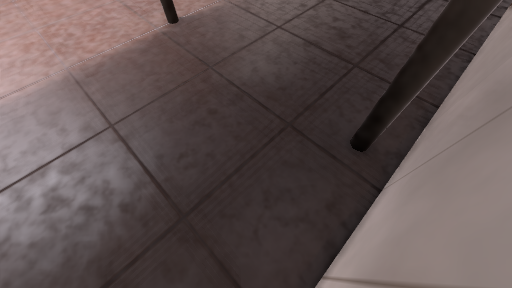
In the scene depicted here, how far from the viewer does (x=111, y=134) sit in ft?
2.33

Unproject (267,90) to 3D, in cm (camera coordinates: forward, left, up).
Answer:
(81.7, -4.6, 21.5)

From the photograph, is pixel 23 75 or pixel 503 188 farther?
pixel 23 75

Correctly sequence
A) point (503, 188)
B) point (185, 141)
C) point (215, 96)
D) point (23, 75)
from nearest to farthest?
point (503, 188), point (185, 141), point (215, 96), point (23, 75)

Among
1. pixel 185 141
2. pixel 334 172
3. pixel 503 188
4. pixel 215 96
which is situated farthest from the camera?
pixel 215 96

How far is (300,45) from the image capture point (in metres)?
0.98

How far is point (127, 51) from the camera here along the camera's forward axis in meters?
0.96

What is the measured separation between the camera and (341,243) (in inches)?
20.56

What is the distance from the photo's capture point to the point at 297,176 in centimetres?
62.0

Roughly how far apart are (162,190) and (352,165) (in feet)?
1.92

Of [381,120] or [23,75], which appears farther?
[23,75]

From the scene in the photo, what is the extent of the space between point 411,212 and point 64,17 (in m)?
1.74

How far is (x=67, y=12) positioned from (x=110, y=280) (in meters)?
1.47

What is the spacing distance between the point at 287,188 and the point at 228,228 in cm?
20.0

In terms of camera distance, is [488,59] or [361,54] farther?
[361,54]

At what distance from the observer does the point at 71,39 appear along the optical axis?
1.02m

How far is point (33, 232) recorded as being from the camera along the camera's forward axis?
542 mm

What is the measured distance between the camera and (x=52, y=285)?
0.48 meters

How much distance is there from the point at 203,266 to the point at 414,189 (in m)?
0.49

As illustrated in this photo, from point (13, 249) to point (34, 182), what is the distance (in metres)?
0.19

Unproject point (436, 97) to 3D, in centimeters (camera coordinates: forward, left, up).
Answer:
(78.9, -70.1, 18.1)

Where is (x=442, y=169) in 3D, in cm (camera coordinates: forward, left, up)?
(34.0, -31.2, -4.3)

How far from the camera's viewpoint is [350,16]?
3.652ft
